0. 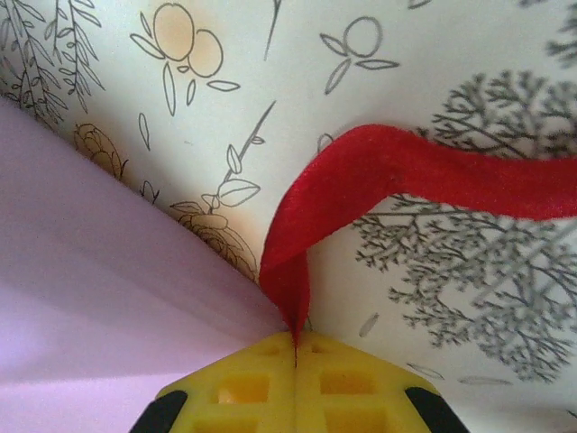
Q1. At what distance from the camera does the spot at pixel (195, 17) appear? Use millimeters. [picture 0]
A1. 64 mm.

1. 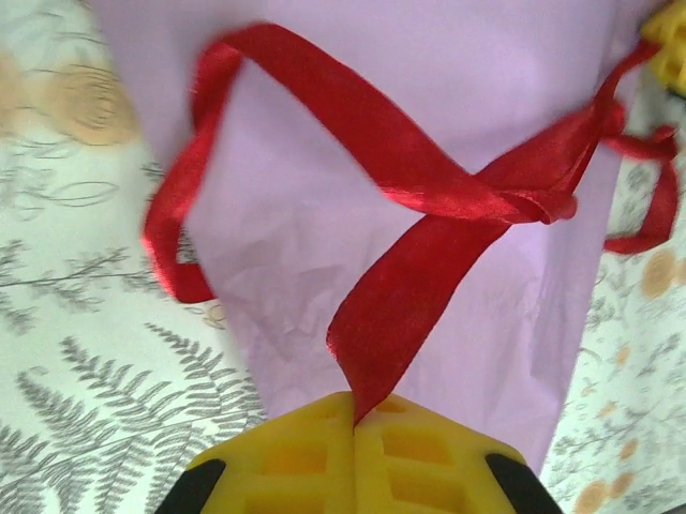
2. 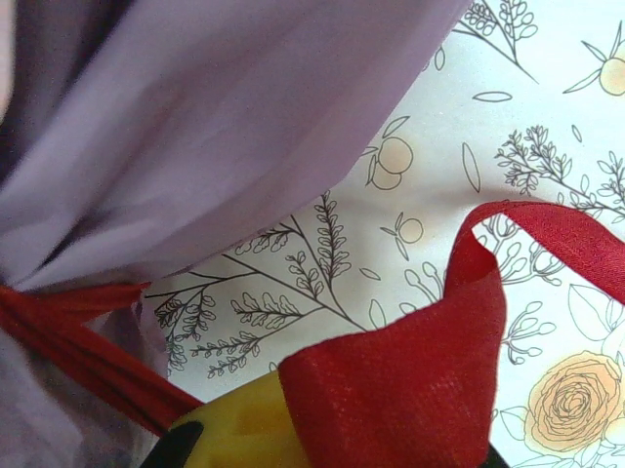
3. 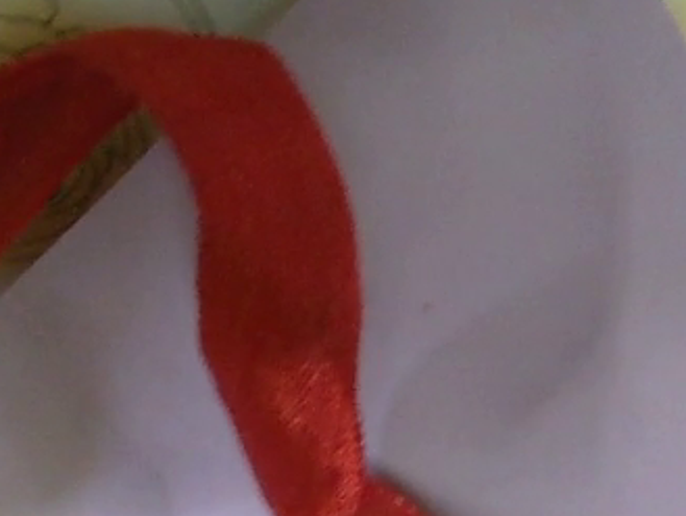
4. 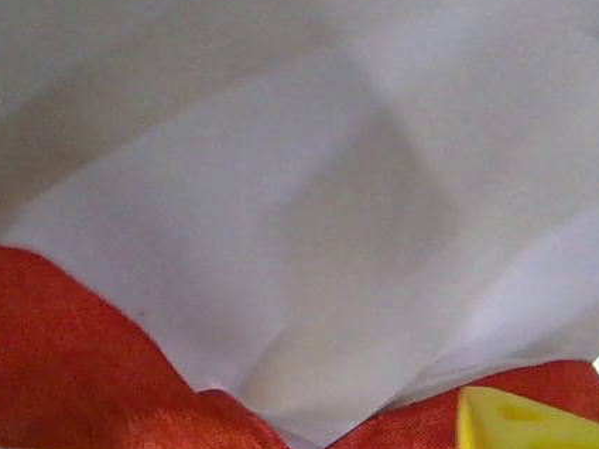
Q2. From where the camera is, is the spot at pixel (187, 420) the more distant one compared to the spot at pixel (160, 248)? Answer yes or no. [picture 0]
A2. No.

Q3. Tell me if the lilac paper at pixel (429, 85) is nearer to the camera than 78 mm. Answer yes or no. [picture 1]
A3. No.

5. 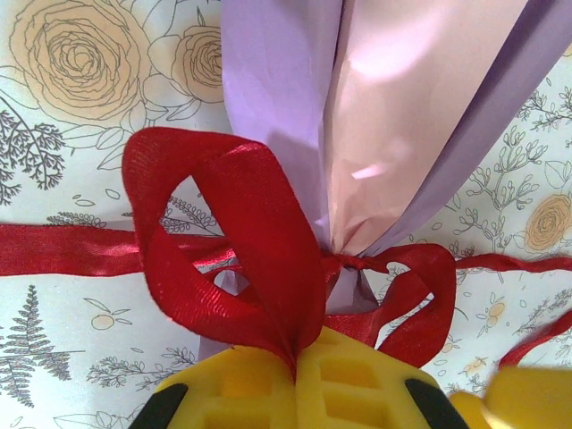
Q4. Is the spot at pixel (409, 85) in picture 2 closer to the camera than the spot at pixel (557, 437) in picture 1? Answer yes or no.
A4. Yes.

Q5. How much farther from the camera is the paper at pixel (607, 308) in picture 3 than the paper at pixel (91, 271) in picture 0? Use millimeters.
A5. 34 mm.

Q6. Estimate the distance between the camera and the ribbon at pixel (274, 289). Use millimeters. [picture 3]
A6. 89 mm.

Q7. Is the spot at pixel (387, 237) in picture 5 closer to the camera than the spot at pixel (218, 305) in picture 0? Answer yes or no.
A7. No.

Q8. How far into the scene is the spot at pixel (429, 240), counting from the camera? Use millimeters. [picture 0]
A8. 66 mm.

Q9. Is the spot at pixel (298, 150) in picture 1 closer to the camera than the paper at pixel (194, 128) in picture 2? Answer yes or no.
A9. No.

